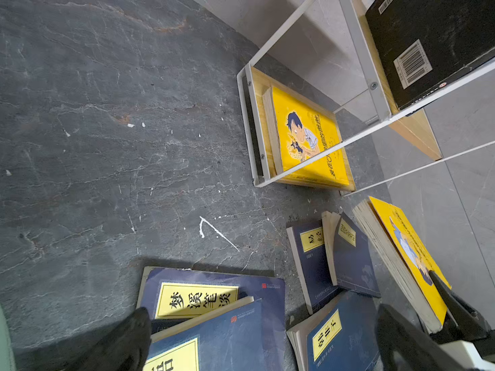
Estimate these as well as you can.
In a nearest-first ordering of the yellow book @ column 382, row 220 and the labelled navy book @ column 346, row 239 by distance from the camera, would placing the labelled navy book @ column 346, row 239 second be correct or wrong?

Correct

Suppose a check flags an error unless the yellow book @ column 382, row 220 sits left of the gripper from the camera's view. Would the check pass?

No

